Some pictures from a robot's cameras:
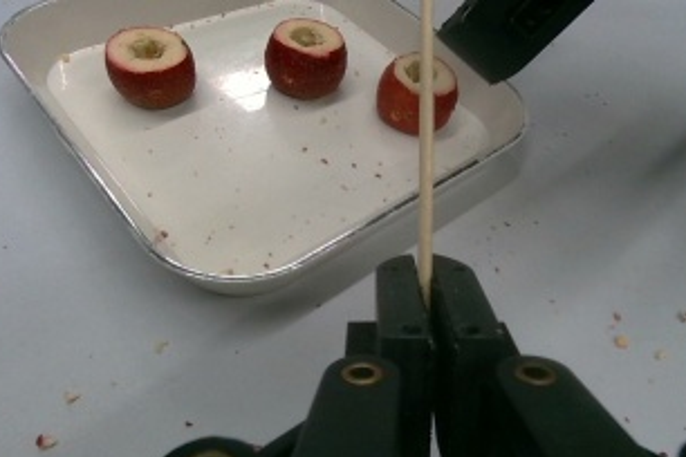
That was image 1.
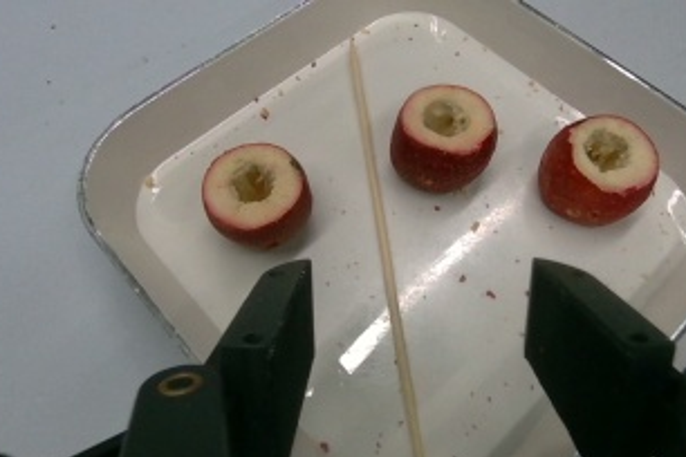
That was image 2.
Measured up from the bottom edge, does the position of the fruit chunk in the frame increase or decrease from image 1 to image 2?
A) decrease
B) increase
A

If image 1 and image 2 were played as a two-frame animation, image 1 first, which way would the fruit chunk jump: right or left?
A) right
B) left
A

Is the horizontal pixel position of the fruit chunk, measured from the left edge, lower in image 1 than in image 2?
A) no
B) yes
B

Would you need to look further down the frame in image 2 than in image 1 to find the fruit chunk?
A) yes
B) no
A

